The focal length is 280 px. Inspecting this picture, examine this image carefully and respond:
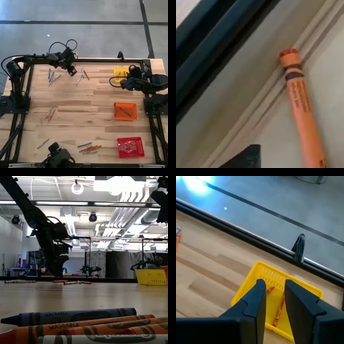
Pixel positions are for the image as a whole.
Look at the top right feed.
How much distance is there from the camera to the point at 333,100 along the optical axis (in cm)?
12.3

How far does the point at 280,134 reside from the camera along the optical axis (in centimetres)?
12.4

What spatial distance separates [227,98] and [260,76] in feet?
0.058

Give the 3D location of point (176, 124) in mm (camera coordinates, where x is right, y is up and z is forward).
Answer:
(-38, -19, 132)

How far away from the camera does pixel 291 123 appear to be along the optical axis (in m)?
0.124

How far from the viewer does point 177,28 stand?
0.405ft

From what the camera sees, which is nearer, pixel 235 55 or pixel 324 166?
pixel 324 166

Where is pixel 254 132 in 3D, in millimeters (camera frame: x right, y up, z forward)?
(-2, -22, 126)

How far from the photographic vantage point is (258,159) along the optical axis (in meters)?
0.090

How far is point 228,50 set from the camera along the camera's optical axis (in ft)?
0.431

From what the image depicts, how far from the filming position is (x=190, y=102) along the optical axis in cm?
13.2

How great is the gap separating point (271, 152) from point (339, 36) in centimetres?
6.1

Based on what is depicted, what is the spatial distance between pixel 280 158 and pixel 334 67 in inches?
1.85

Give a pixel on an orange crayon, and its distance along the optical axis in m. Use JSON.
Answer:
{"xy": [309, 151], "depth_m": 0.116}

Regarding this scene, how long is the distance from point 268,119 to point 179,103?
39 mm

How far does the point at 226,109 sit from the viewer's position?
0.130 m
